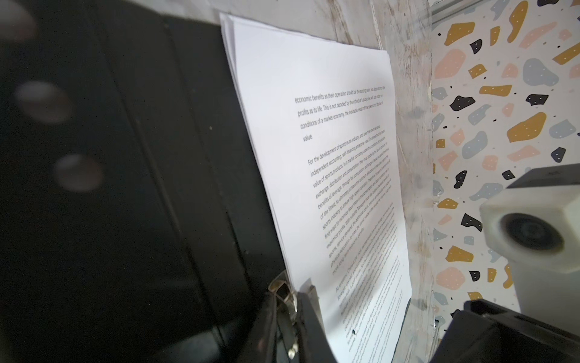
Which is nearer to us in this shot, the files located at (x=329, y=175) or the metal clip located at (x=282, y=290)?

The metal clip.

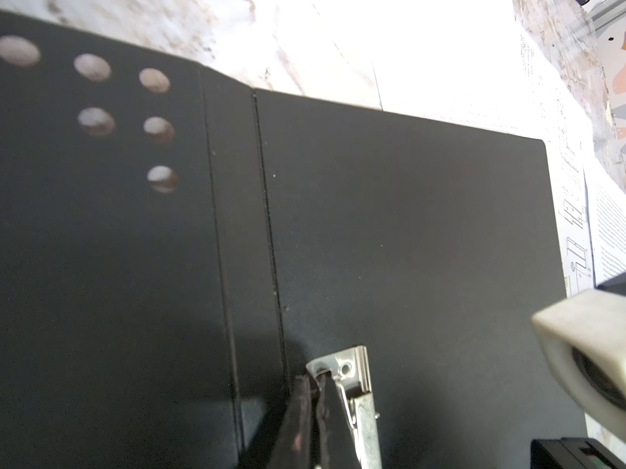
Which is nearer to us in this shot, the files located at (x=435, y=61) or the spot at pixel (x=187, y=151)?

The spot at pixel (x=187, y=151).

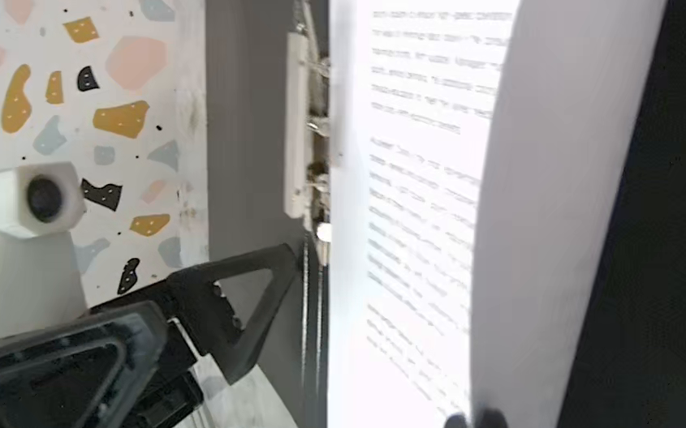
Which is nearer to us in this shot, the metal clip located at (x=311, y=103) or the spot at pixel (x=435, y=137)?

The spot at pixel (x=435, y=137).

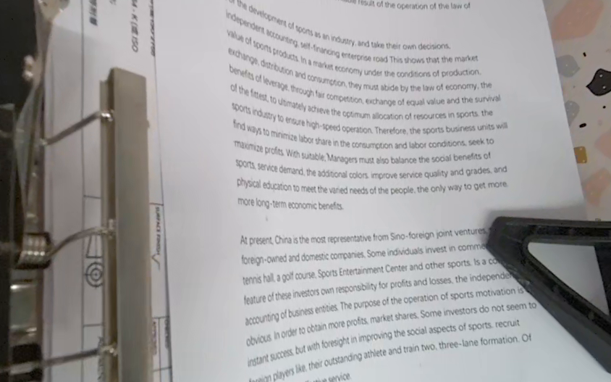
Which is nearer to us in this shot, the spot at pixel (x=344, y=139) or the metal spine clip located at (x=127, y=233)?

The metal spine clip located at (x=127, y=233).

